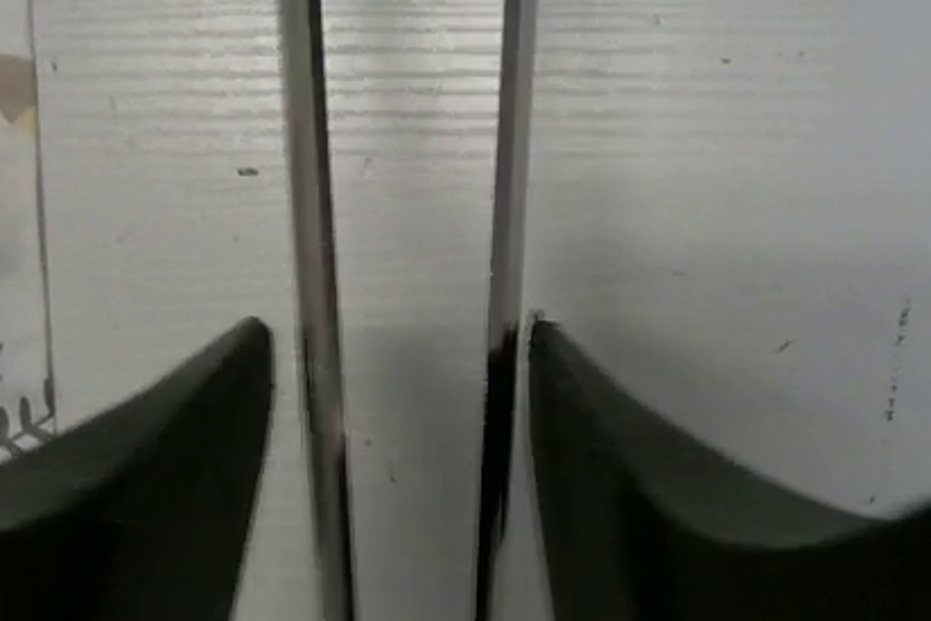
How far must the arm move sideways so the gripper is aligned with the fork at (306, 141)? left by 2.3 cm
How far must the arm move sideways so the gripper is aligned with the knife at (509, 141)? right by 2.1 cm
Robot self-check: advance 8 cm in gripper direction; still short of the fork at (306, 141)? nope
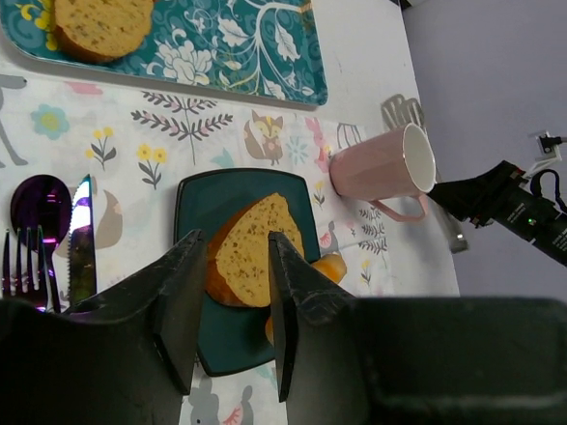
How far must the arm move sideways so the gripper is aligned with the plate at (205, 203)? left by 3.6 cm
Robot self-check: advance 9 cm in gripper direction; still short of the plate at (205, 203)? yep
